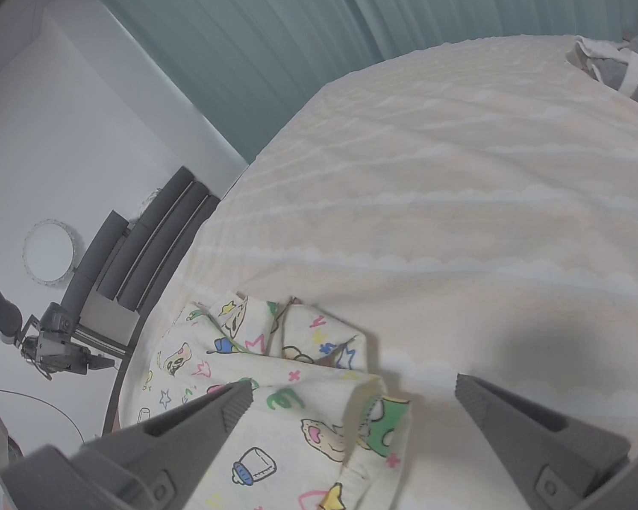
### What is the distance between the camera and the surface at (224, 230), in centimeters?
Approximately 44.0 cm.

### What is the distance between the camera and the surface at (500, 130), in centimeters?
Approximately 18.4 cm.

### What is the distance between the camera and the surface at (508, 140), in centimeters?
Approximately 16.9 cm.

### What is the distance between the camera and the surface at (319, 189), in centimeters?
Approximately 30.7 cm.

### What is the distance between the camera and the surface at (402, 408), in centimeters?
Approximately 9.0 cm.

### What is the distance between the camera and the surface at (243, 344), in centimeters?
Approximately 14.9 cm.

